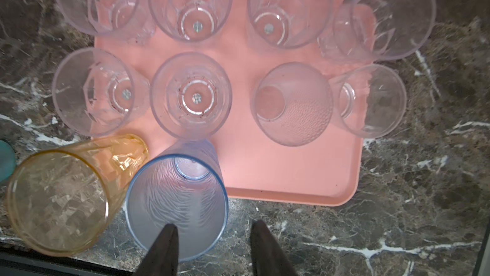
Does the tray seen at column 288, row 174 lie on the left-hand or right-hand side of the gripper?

right

